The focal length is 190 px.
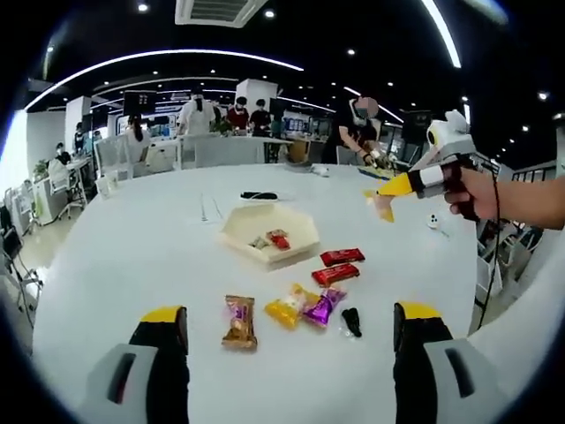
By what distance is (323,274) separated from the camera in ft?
1.03

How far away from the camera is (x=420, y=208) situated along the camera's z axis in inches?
31.10

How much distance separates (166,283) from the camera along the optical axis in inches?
9.84

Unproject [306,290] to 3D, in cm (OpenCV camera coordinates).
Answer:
(3.2, 11.6, 29.1)

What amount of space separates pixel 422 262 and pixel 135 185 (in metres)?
1.08

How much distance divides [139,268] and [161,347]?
0.31m

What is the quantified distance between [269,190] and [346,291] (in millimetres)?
493

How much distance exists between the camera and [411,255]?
0.41 metres

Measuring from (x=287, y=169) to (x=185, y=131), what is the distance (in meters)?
1.80

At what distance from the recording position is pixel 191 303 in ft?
0.76

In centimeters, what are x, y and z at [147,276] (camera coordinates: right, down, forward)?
(-24.7, 10.2, 25.0)

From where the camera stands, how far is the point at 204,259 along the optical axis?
32.4 cm

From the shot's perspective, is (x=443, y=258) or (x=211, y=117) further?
(x=211, y=117)

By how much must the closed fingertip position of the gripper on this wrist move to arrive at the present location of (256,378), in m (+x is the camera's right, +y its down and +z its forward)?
(-0.033, 0.131, 0.029)

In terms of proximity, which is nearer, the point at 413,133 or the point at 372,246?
the point at 372,246

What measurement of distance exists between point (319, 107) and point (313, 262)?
20.737 ft

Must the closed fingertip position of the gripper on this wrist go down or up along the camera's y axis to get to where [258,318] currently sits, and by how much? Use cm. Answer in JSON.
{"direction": "down", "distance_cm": 8.8}

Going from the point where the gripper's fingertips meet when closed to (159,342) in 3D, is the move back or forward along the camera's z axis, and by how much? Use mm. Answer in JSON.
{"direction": "back", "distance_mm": 70}

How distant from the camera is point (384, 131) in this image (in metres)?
5.12

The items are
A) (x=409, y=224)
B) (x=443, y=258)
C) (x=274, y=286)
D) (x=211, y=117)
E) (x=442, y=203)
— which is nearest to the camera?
(x=274, y=286)

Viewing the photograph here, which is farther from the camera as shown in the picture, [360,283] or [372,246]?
[372,246]

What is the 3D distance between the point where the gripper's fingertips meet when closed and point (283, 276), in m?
0.20

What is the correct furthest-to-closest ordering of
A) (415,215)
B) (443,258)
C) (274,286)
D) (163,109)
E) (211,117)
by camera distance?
(163,109)
(211,117)
(415,215)
(443,258)
(274,286)

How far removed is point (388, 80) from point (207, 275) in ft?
17.26

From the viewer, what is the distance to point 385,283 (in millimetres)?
314

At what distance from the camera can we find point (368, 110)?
1334 mm

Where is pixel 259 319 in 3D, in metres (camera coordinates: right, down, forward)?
(-0.038, 0.139, 0.232)
